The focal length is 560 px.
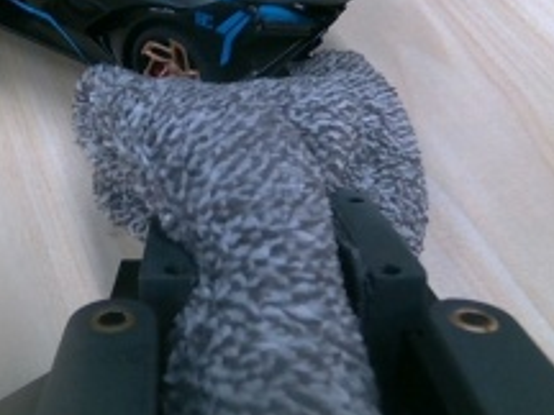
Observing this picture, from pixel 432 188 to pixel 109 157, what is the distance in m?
0.09

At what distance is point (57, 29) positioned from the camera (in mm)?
147

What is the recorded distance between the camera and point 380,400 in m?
0.08

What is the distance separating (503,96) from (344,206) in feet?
0.31

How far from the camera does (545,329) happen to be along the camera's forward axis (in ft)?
0.45

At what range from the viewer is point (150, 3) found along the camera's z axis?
0.442 ft

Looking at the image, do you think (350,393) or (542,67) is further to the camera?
(542,67)

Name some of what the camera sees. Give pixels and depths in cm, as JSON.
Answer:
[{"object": "grey knitted cloth", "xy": [244, 147], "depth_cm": 9.2}]

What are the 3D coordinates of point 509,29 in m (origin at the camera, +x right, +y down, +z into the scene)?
(0.071, -0.055, 0.180)

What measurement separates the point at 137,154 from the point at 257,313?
0.04 m

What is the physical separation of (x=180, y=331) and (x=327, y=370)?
0.02m

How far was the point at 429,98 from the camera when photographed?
166mm

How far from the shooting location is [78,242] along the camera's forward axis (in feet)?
0.46

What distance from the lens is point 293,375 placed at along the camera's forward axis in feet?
0.23

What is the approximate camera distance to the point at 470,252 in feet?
0.47

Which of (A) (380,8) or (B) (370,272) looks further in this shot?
(A) (380,8)

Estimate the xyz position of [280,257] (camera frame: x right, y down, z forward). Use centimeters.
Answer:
(0.0, 0.7, 8.0)

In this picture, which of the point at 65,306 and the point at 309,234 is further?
the point at 65,306
